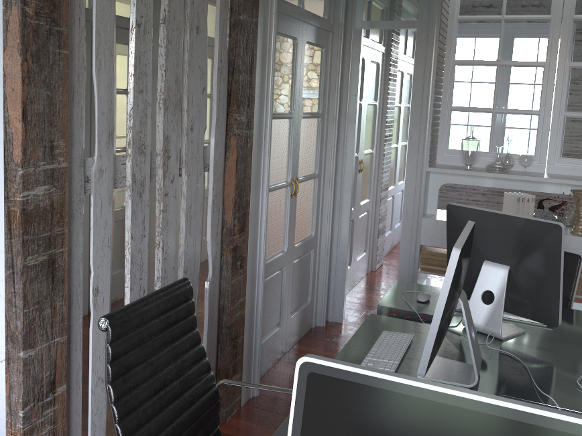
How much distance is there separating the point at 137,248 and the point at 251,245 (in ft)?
3.03

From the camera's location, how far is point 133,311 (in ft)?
5.50

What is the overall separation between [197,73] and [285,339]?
2.00m

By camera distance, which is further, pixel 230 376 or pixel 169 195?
pixel 230 376

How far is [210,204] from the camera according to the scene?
2.70m

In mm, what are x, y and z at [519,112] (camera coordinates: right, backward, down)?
(1570, -4078, -729)

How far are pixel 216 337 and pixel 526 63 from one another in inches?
109

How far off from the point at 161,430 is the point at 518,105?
3355mm

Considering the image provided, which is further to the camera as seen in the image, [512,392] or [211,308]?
[211,308]

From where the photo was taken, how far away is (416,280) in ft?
13.8

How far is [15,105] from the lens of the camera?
5.13 feet

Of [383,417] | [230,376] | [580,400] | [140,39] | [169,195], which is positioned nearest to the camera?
[383,417]

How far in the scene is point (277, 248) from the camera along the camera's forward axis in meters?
3.56

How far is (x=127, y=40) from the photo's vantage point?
431 cm

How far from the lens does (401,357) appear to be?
212 centimetres

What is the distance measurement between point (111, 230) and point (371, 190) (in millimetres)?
3757

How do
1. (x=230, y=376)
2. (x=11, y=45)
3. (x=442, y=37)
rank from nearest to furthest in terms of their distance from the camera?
1. (x=11, y=45)
2. (x=230, y=376)
3. (x=442, y=37)

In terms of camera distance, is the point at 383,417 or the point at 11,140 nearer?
the point at 383,417

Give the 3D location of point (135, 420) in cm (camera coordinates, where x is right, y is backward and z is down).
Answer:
(-42, -164, 55)

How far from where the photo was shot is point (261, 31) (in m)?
2.86

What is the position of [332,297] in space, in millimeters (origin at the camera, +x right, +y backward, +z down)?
(302, -4436, 579)

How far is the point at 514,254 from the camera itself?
7.68 feet

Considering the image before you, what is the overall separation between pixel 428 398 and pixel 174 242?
171cm
